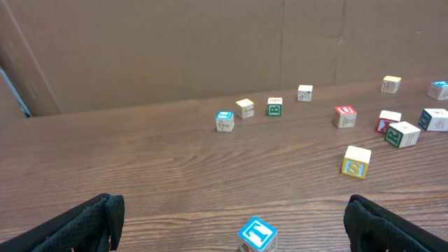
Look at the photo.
From the camera's view, to catch the blue-faced cube at (257,234) before it topples sideways into the pale cube at (357,158), put the support on its left or right side? right
If you cropped rows off the bottom of the photo one at a time, which of the blue-faced cube at (257,234) or the green-marked cube at (274,101) would disappear first? the blue-faced cube
Making a two-panel strip of the pale cube at (357,158) and the blue-faced cube at (257,234) arranged as they are in the photo, which panel goes on the right, the blue-faced cube at (257,234) or the pale cube at (357,158)? the pale cube
Moving straight at a fixed speed, which of the blue-faced cube at (257,234) or the green-marked cube at (274,101) would take the camera more seconds to touch? the green-marked cube
